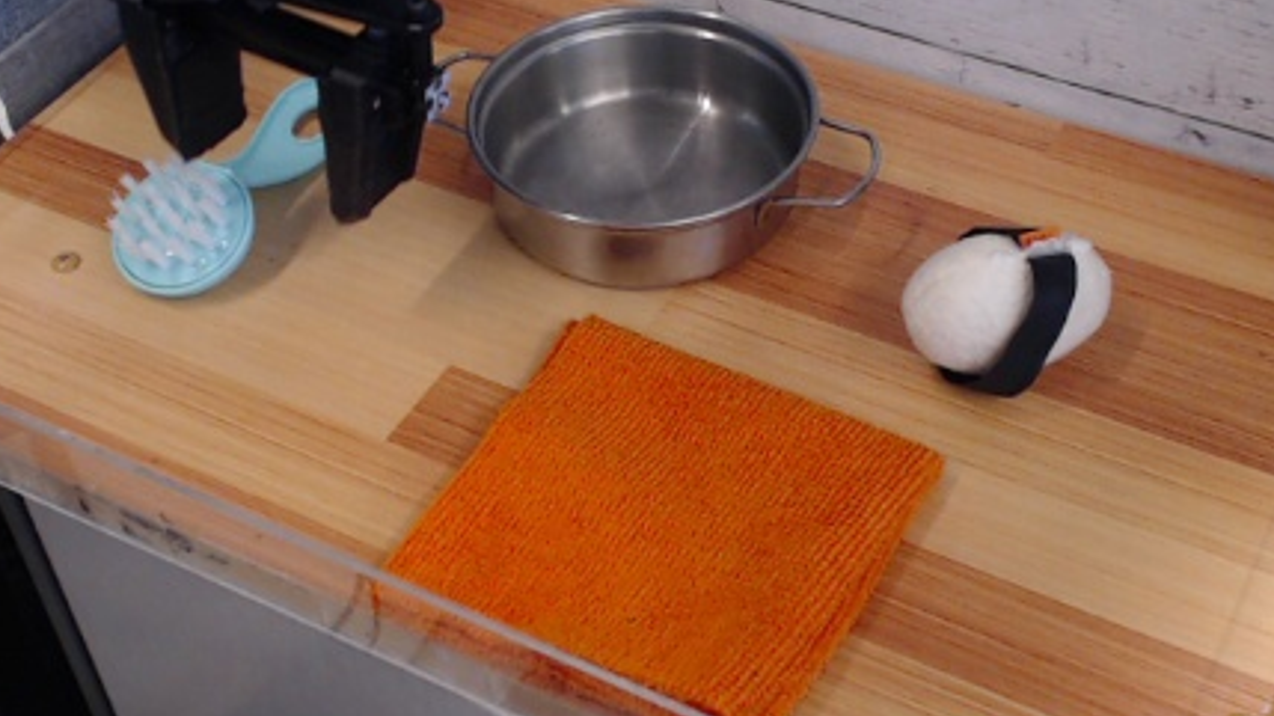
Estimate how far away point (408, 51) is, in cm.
43.6
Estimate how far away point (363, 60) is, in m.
0.440
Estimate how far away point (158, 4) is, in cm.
46.0
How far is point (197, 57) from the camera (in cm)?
48.1
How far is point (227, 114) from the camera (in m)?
0.502
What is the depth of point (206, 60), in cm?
48.4
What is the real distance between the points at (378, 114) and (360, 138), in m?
0.007
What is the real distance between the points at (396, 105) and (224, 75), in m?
0.074
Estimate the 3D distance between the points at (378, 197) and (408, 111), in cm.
3.9
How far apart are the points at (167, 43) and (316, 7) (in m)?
0.057
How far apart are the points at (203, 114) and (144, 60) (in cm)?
2.6
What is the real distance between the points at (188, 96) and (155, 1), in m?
0.031
